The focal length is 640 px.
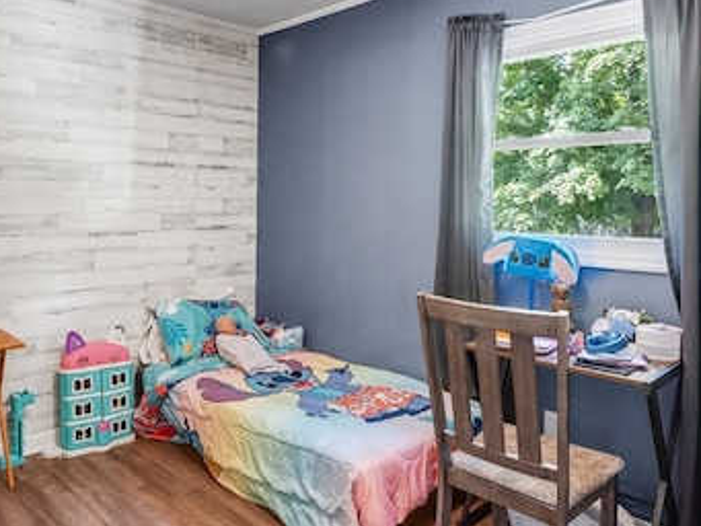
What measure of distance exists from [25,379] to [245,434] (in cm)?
130

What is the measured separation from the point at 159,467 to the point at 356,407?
3.60ft

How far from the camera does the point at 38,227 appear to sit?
10.5 feet

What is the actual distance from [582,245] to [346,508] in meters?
1.52

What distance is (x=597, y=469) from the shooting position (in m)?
2.30

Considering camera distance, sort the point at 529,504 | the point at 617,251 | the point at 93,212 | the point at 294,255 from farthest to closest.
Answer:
the point at 294,255 → the point at 93,212 → the point at 617,251 → the point at 529,504

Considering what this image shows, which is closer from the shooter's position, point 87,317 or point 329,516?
point 329,516

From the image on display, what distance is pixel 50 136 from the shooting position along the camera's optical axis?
3.20m

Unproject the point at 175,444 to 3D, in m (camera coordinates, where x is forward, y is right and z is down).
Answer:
(3.49, -0.99, 1.02)

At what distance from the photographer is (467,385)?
2.20 m

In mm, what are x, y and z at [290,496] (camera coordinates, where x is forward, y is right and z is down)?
(2666, -259, 968)

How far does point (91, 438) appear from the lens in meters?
3.29

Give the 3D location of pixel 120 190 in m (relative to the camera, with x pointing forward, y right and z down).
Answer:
(3.55, -1.34, -0.42)

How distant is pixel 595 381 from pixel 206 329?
2069mm

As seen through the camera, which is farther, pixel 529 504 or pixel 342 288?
pixel 342 288

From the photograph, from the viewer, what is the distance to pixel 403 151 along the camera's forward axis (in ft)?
11.6

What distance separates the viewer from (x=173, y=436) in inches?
139

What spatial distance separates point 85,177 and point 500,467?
8.33 ft

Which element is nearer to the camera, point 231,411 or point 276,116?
point 231,411

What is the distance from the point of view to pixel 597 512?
2.57 meters

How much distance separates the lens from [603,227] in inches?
118

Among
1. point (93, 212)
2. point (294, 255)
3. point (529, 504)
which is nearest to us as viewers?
point (529, 504)

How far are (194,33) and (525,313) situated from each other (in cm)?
289
